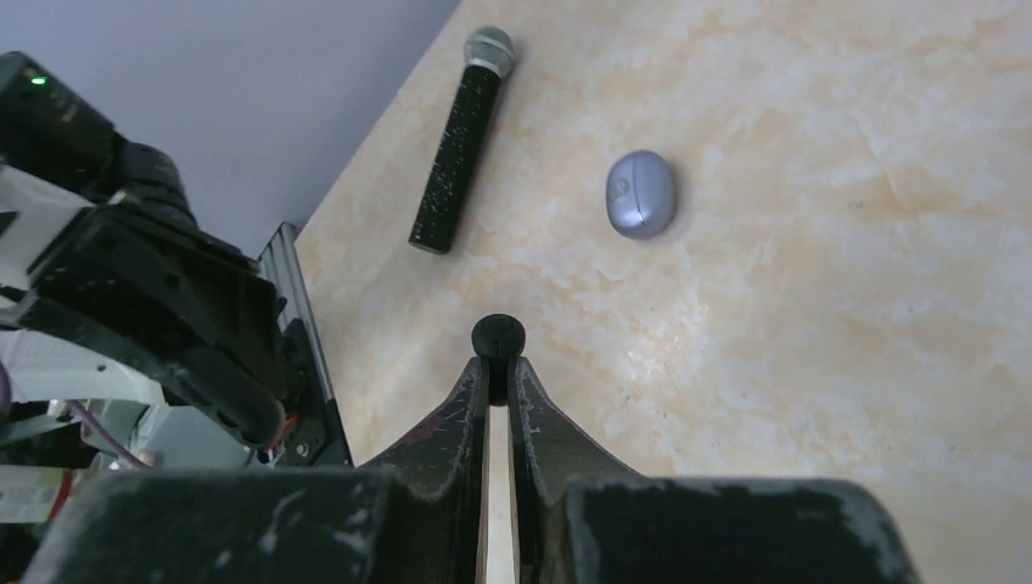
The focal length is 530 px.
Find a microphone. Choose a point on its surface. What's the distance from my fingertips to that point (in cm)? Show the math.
Where the fingertips would meet: at (502, 368), depth: about 14.9 cm
Microphone: at (488, 54), depth: about 50.7 cm
Ahead = object depth - fingertip depth = 50.7 - 14.9 = 35.8 cm
Right of the fingertips: about -2.3 cm
Down from the fingertips: about -25.4 cm
Distance = sqrt(ahead^2 + right^2 + down^2) = sqrt(35.8^2 + (-2.3)^2 + (-25.4)^2) = 44.0 cm
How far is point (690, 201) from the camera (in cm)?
35.8
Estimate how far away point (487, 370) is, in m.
0.131
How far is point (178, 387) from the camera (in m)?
0.275
